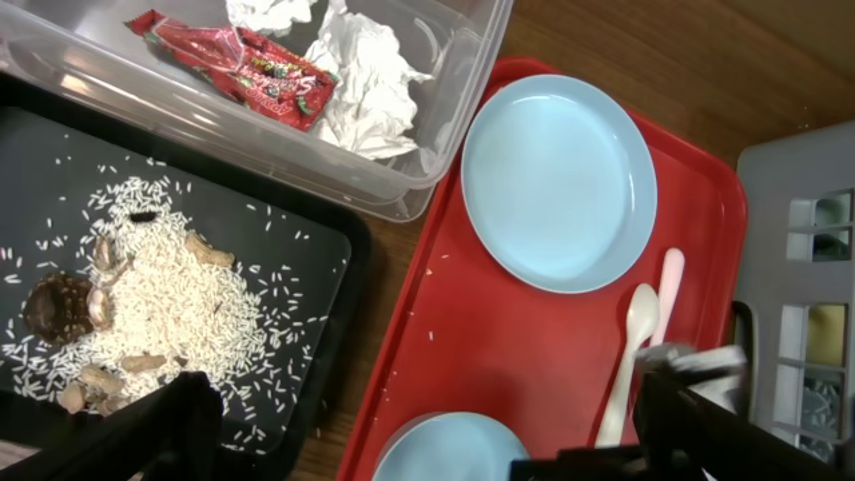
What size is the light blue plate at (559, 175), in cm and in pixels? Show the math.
Real size: about 18.7 cm
Edges: (559, 76), (559, 291)
Apparent size = 291 - 76 = 215 px
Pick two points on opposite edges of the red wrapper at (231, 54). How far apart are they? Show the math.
Real size: about 4.5 cm
Edges: (215, 85), (245, 30)
Apparent size = sqrt((245 - 215)^2 + (85 - 30)^2) = 63 px
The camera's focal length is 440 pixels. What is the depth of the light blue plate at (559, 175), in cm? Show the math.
Distance = focal length * real size / apparent size = 440 * 18.7 / 215 = 38.3 cm
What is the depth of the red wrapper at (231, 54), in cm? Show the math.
Distance = focal length * real size / apparent size = 440 * 4.5 / 63 = 31.4 cm
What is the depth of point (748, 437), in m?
0.064
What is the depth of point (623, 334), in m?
0.382
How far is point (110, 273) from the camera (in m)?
0.278
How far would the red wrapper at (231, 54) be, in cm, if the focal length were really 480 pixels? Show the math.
Distance = focal length * real size / apparent size = 480 * 4.5 / 63 = 34.3 cm
